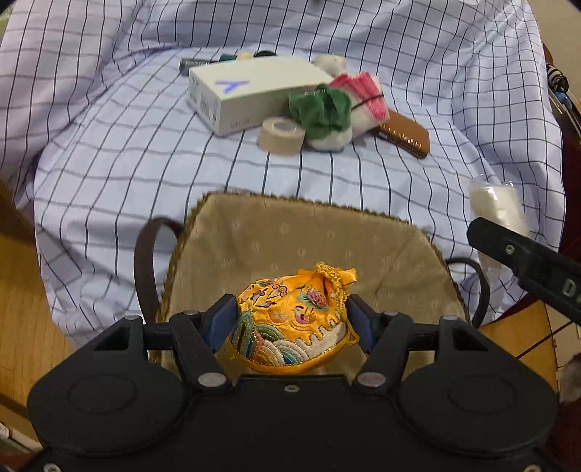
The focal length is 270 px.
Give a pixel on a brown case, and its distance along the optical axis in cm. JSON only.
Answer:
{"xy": [403, 138], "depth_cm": 34.8}

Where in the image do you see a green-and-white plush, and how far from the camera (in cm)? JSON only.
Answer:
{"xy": [323, 116], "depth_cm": 26.3}

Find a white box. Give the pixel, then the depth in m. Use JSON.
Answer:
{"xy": [250, 90], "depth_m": 0.264}

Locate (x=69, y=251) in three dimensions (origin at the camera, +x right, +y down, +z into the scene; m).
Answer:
(-0.258, 0.016, 0.233)

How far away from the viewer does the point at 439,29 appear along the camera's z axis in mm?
357

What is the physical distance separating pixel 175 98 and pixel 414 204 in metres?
0.344

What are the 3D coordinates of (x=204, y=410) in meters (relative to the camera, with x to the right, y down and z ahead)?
(-0.020, 0.038, 0.049)

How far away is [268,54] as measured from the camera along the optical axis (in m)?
0.343

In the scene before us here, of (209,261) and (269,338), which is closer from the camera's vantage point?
(269,338)

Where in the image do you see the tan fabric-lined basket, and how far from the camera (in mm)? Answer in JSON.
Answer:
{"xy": [290, 232], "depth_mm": 263}

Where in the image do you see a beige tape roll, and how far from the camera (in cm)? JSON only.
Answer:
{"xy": [281, 136], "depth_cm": 27.1}

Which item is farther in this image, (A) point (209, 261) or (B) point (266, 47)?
(B) point (266, 47)

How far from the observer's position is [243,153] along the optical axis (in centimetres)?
28.1

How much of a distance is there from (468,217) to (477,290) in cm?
10.5

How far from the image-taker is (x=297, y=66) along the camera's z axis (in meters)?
0.327

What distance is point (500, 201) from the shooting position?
125 mm

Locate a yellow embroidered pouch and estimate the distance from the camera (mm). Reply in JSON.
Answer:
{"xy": [290, 323], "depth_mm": 126}

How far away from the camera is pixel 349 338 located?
0.417 ft

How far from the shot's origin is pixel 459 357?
0.061 m

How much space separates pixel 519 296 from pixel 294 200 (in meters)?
0.414

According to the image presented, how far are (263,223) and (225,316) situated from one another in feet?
0.478

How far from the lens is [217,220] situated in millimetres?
239

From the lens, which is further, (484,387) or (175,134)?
(175,134)
